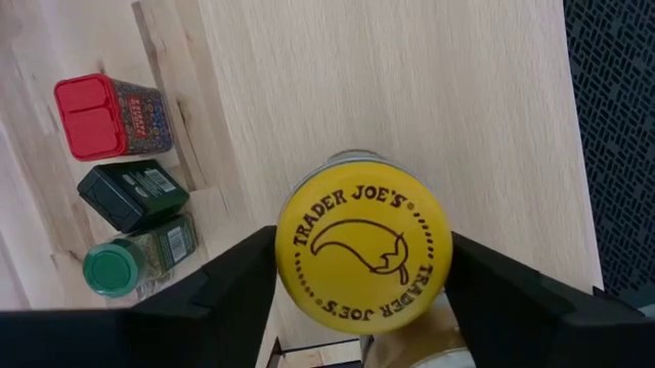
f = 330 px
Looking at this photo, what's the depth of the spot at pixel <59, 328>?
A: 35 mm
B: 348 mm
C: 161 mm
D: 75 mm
A
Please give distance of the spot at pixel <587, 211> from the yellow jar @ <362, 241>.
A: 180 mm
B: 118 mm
A
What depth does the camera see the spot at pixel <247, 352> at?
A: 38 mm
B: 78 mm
B
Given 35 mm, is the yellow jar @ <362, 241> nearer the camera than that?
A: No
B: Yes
A
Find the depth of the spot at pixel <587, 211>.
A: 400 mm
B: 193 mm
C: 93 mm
B
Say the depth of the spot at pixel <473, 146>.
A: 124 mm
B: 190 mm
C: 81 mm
B
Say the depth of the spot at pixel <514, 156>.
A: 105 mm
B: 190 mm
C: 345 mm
B
